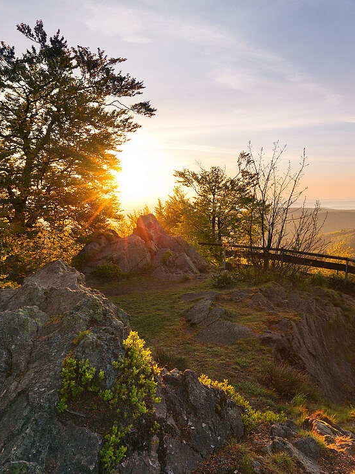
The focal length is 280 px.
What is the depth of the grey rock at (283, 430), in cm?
390.0
